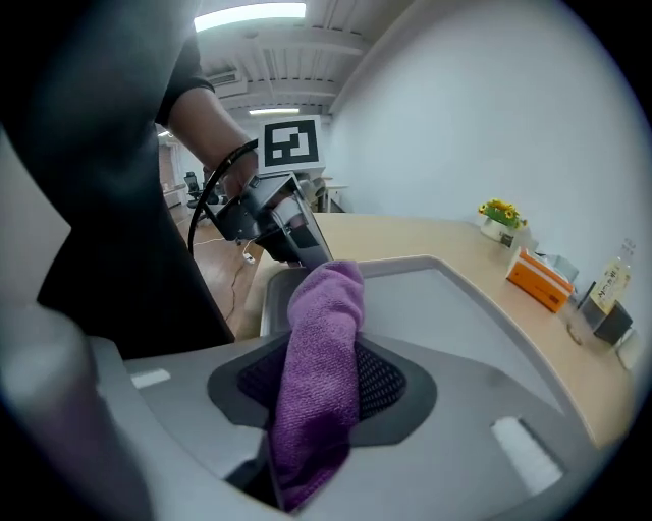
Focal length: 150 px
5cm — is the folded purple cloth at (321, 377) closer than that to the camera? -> No.
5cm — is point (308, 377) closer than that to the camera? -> No.
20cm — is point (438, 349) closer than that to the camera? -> Yes.
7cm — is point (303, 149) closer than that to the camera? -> No.
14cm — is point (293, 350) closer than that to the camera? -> Yes.
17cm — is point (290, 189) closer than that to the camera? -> Yes.
